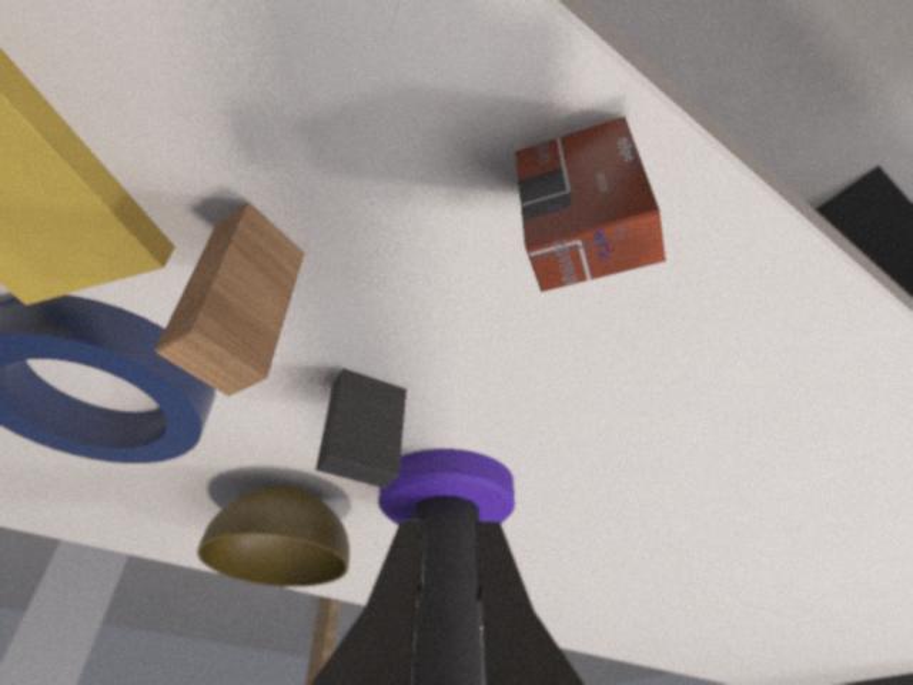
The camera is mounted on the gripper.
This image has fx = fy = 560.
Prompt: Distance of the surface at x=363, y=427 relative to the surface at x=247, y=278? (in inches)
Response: Around 4.0 inches.

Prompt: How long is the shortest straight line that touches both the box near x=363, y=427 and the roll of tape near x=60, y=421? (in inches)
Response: Around 2.4 inches.

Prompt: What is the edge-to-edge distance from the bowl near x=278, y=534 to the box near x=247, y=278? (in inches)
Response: Around 6.8 inches.

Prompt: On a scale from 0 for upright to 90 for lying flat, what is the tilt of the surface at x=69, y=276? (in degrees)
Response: Around 90 degrees.

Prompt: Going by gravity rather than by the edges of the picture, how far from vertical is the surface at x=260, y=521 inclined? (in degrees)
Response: Around 5 degrees.

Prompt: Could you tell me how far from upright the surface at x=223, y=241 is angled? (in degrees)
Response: Around 0 degrees.

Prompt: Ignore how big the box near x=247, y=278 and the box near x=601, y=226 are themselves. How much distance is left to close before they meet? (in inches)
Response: Around 3.7 inches.

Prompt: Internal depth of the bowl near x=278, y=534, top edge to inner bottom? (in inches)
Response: Around 1.7 inches.

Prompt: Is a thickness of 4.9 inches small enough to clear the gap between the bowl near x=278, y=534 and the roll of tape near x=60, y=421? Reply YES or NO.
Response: NO.

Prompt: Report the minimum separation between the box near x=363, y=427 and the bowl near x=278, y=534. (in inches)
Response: Around 3.9 inches.

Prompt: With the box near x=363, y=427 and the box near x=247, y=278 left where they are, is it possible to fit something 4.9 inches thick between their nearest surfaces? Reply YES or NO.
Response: NO.

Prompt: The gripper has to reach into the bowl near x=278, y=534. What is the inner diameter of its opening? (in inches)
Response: Around 3.7 inches.

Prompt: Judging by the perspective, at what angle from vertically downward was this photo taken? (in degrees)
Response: Around 49 degrees.

